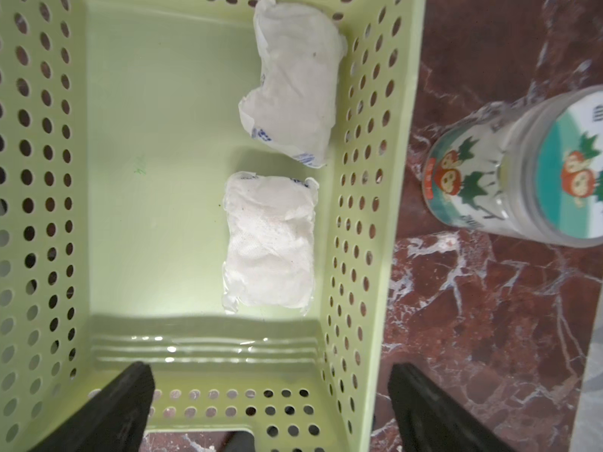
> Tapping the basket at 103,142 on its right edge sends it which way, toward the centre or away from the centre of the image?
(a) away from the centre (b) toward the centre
a
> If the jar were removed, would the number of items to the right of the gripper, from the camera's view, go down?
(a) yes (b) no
a
